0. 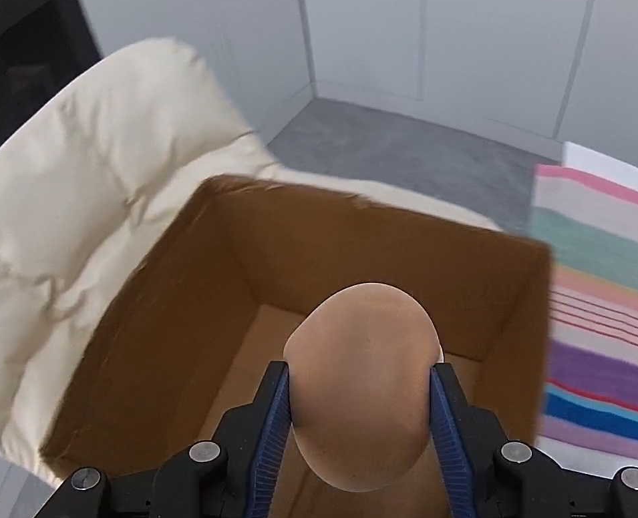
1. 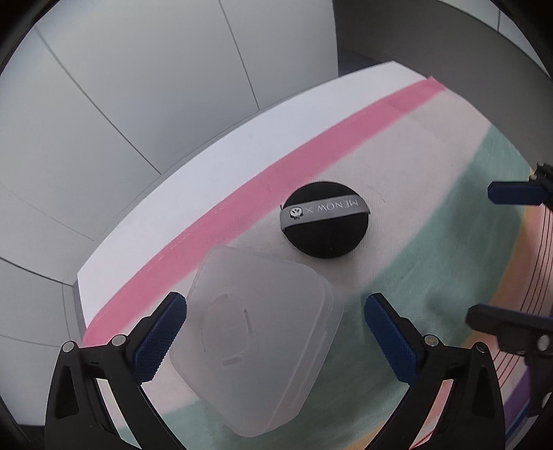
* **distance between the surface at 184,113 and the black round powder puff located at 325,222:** 711 millimetres
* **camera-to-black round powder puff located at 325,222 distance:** 124 millimetres
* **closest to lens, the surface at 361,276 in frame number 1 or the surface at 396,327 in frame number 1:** the surface at 396,327 in frame number 1
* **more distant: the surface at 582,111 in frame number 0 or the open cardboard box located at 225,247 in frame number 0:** the surface at 582,111 in frame number 0
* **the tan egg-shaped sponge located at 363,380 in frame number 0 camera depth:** 113 millimetres
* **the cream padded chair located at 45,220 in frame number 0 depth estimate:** 371 millimetres
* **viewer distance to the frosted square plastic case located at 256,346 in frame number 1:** 116 millimetres
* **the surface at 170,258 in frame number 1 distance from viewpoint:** 154 millimetres
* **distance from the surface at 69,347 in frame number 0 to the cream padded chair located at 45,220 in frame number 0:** 141 millimetres
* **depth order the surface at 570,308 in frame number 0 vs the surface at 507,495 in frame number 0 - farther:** the surface at 570,308 in frame number 0
